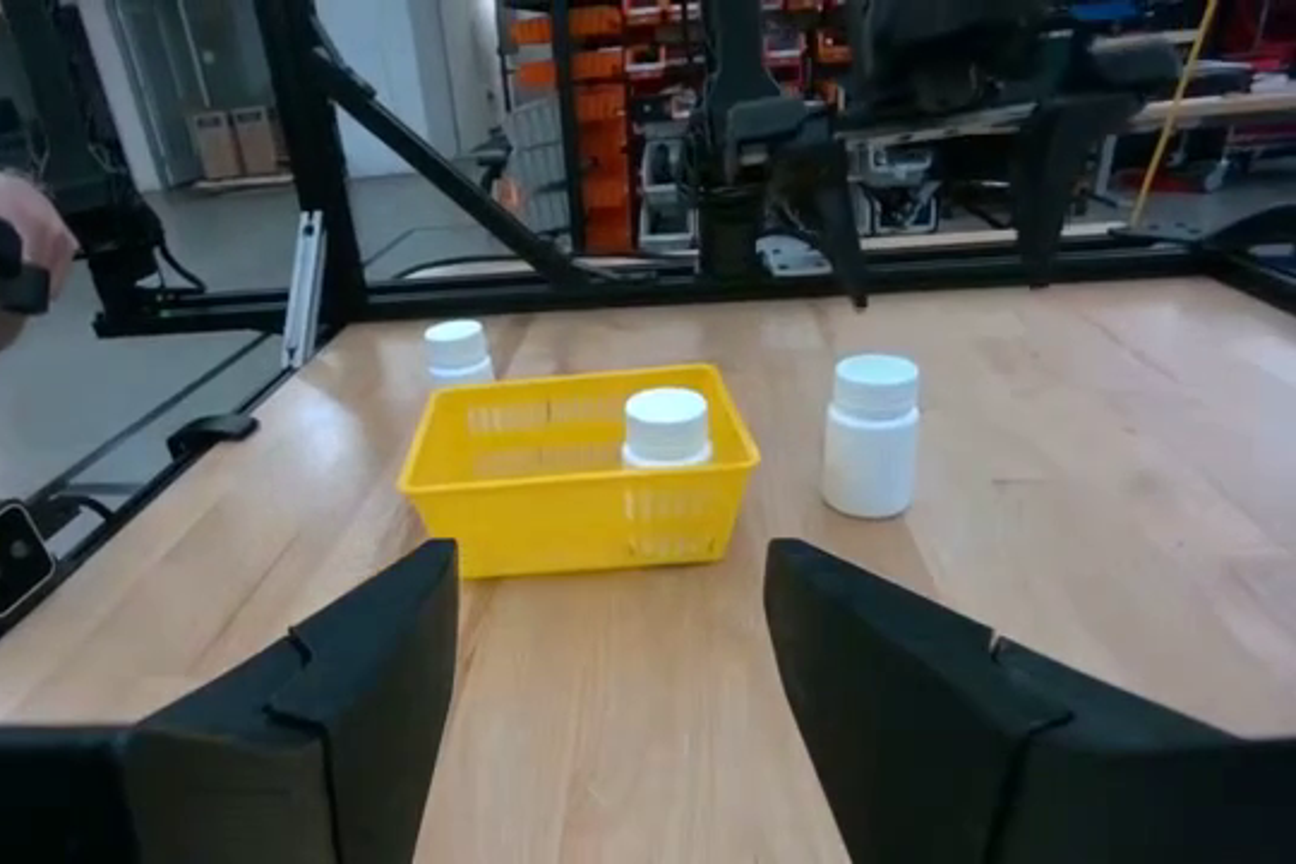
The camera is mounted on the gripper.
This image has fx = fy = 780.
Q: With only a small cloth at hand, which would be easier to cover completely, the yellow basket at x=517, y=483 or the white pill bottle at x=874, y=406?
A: the white pill bottle
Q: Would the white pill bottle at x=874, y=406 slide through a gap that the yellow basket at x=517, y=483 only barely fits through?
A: yes
